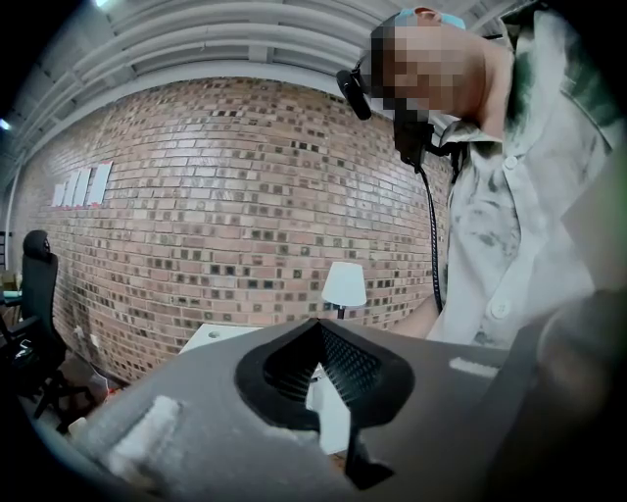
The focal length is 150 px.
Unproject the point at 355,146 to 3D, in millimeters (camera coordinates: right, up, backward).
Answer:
(266, 678, -841)

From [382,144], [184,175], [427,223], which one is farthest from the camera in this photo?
[427,223]

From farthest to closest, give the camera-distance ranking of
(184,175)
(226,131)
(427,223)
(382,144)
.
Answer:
(427,223)
(382,144)
(226,131)
(184,175)

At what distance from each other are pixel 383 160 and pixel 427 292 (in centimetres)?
110.0

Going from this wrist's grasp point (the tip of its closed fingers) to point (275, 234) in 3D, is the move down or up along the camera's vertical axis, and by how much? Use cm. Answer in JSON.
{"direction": "up", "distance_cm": 12.4}

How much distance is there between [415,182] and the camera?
39.46 inches

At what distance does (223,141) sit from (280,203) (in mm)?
482

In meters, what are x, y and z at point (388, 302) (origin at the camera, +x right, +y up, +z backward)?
(0.493, -0.357, -0.900)

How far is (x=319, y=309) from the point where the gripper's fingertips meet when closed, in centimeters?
70.7

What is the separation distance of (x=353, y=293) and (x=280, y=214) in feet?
1.661

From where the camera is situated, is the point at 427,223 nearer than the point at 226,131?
No

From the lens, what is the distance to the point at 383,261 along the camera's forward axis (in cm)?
88.5

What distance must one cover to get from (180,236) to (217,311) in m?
0.406

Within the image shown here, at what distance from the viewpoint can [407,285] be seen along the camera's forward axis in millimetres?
951

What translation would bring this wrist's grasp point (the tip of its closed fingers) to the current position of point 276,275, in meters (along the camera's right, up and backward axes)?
(-0.193, -0.072, -0.592)

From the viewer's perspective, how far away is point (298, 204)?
0.734 metres

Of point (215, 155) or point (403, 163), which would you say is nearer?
point (215, 155)

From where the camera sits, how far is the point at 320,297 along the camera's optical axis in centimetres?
76.4

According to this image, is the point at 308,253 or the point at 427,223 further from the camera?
the point at 427,223

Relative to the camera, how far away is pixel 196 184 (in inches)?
23.06

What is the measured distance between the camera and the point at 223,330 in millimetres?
574

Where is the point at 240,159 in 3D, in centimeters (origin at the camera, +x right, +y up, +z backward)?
(-38.3, 46.5, -64.8)

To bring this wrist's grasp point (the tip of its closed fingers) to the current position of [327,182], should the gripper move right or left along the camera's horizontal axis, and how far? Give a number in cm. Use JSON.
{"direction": "right", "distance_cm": 6.4}

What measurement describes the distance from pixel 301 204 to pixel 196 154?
0.639 metres

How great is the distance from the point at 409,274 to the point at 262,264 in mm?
990

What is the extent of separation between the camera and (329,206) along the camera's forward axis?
78.2 cm

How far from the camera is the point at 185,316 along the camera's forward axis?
566 millimetres
